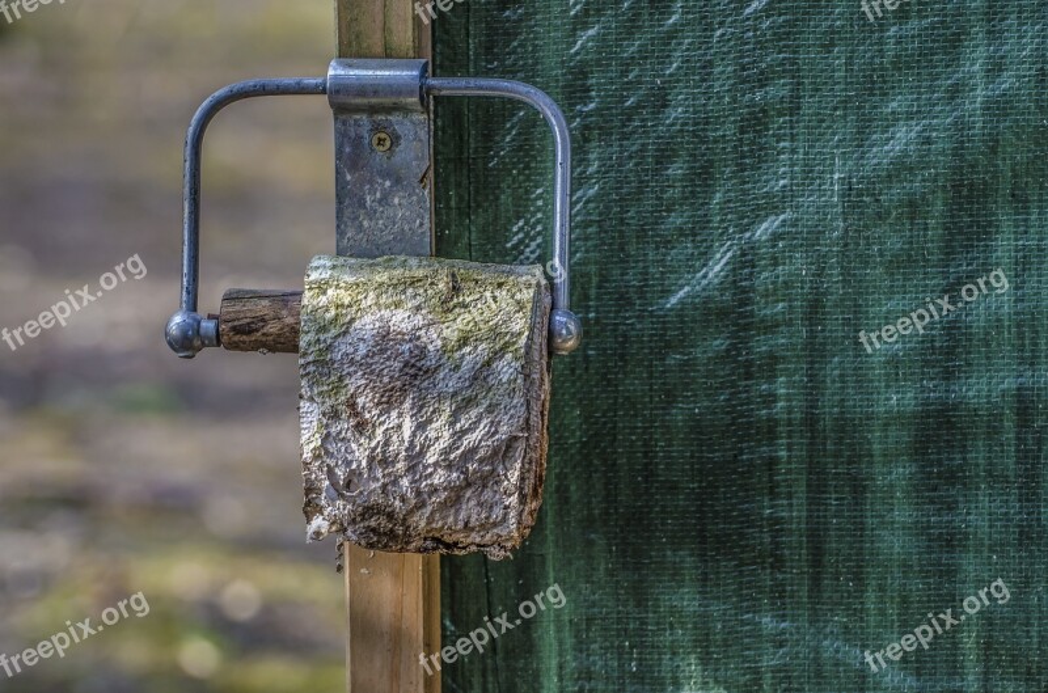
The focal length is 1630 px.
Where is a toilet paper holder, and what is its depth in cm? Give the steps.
Location: (375, 173)
Edges: (186, 197), (567, 149)
Size in pixels = √((567 - 186)² + (197 - 149)²) = 384 px
Actual size ≈ 15.1 cm
Distance = focal length × actual size / size in pixels = 1630 × 15.1 / 384 = 64.1 cm
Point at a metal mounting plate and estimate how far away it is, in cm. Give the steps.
Location: (383, 157)
Edges: (377, 60), (385, 254)
Size in pixels = √((385 - 377)² + (254 - 60)²) = 194 px
Actual size ≈ 7.7 cm
Distance = focal length × actual size / size in pixels = 1630 × 7.7 / 194 = 64.7 cm
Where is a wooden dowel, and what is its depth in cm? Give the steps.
Location: (261, 320)
Edges: (219, 320), (300, 320)
Size in pixels = 300 - 219 = 81 px
Actual size ≈ 3.1 cm
Distance = focal length × actual size / size in pixels = 1630 × 3.1 / 81 = 62.4 cm
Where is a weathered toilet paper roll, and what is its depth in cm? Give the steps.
Location: (425, 404)
Edges: (417, 260), (432, 550)
Size in pixels = √((432 - 417)² + (550 - 260)²) = 290 px
Actual size ≈ 10.7 cm
Distance = focal length × actual size / size in pixels = 1630 × 10.7 / 290 = 60.1 cm
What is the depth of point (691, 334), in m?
0.699
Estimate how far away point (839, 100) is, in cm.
69.1
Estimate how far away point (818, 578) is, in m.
0.701
